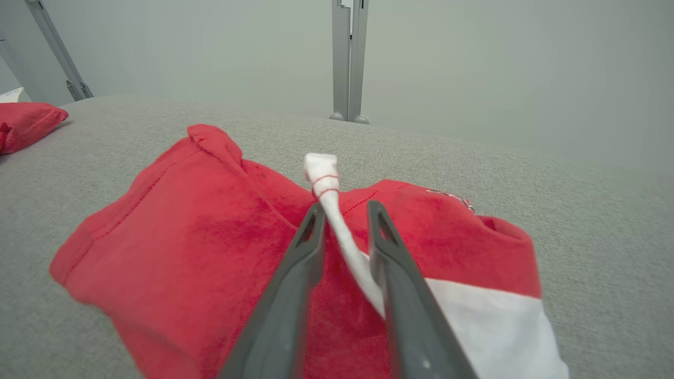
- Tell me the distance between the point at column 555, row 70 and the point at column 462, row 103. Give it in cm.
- They're about 16.6 cm apart.
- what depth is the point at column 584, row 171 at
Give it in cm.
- Approximately 26.2 cm.
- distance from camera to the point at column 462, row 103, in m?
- Roughly 0.557 m.
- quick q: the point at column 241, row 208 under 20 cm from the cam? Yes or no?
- yes
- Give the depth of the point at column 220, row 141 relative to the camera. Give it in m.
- Roughly 0.118 m from the viewpoint.
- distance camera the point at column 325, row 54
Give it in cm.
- The camera is 58.8 cm from the point at column 325, row 54.
